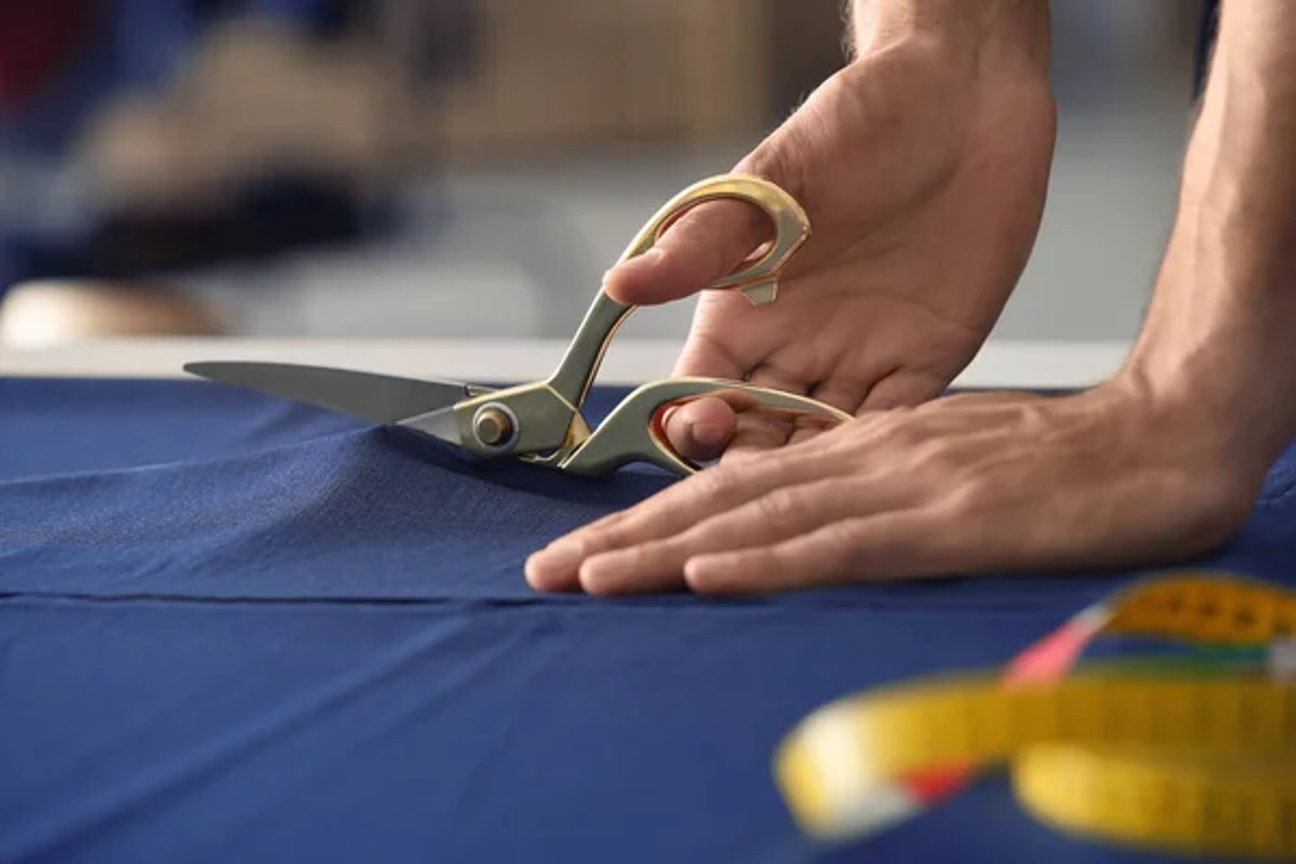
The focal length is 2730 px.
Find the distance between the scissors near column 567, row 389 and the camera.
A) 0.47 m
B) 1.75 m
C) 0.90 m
C
